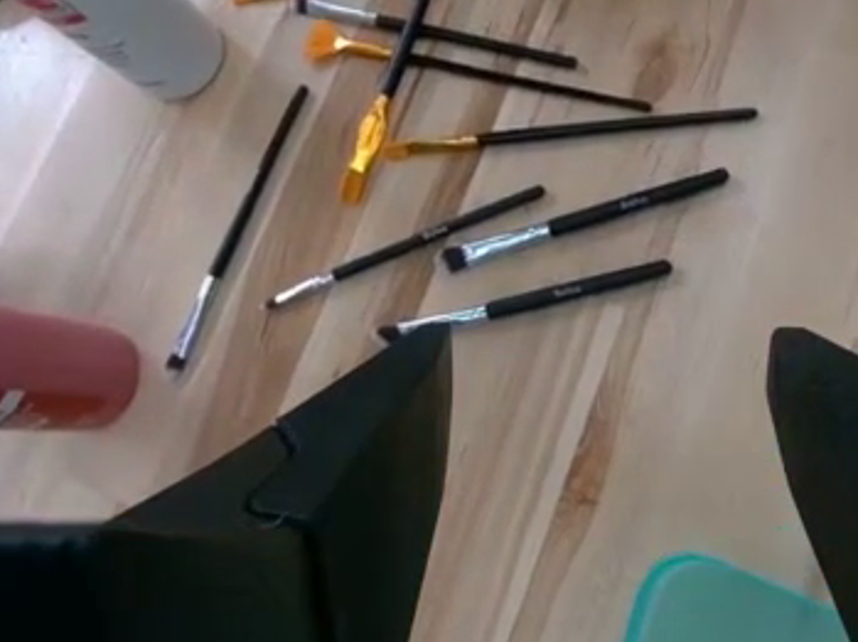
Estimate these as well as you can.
Would the gripper be moving toward the teal bin at pixel (716,618) if it traveled left? (yes/no)
No.
Would the fingertips go beyond being level with the teal bin at pixel (716,618) if the gripper moved 9.2 inches the way it points? (yes/no)
Yes.
